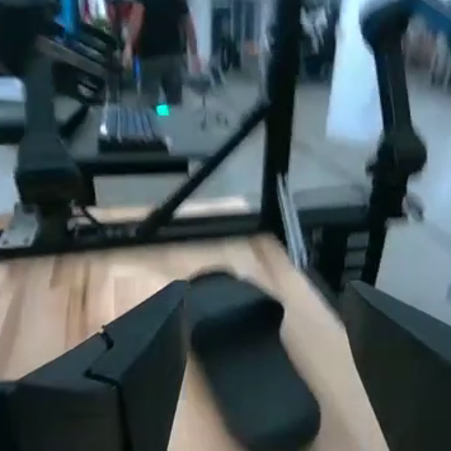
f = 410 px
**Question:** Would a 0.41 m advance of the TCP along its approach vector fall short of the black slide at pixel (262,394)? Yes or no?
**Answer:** no

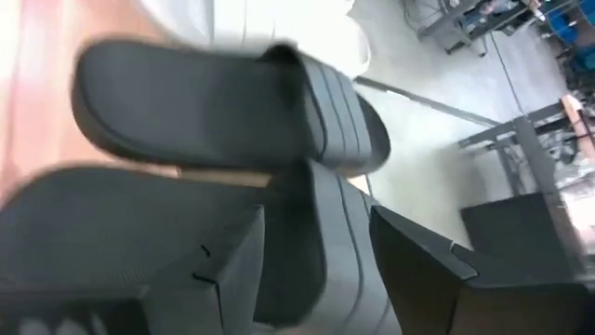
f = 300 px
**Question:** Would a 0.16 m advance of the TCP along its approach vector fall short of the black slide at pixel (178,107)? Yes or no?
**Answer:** no

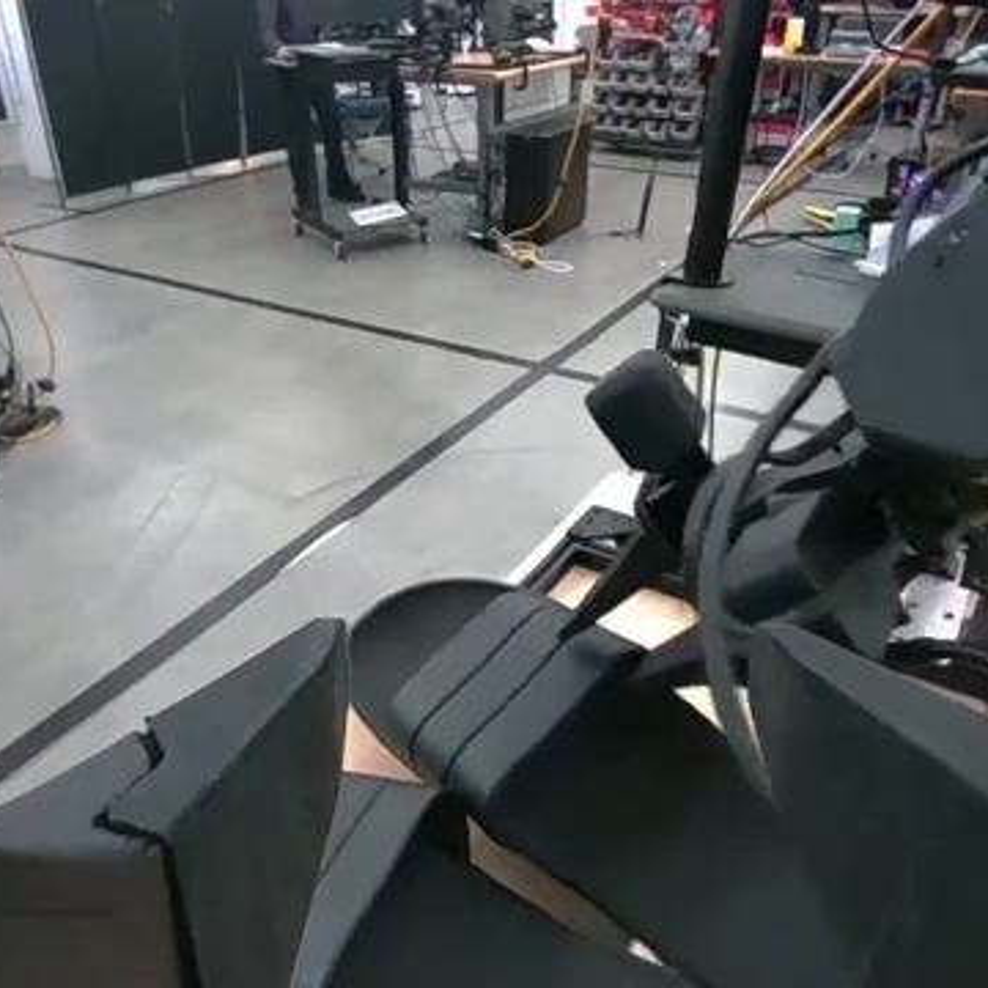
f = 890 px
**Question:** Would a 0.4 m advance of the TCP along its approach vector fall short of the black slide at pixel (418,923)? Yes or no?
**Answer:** no

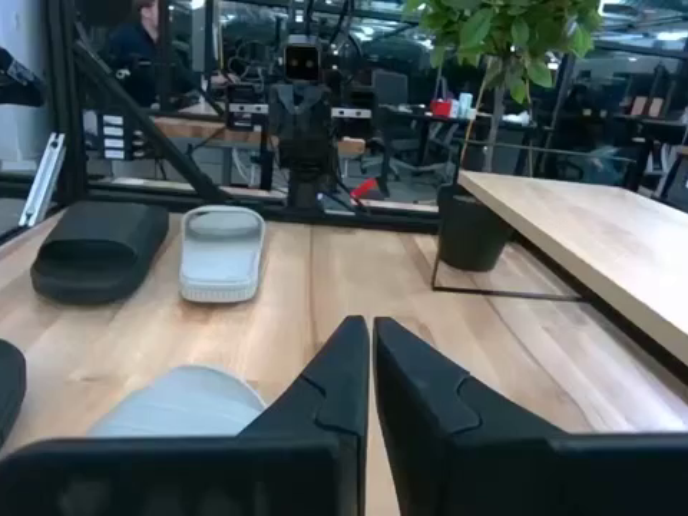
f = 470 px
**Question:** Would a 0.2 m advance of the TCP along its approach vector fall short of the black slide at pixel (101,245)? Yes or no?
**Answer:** yes

